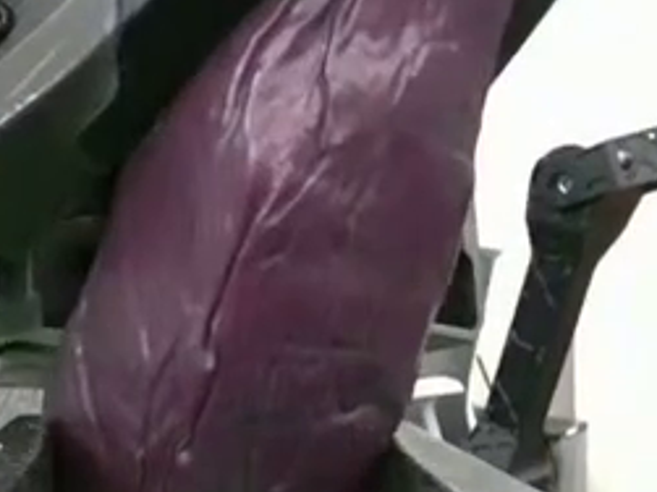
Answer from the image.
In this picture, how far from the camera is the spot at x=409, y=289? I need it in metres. about 0.097 m
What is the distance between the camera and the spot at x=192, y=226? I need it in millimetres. about 91 mm
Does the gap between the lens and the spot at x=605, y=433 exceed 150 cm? yes
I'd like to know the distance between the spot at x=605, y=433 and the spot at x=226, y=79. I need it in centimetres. about 333.3 cm
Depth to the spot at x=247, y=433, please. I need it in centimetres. about 9.3 cm
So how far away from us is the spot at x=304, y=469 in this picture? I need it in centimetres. about 9.7 cm
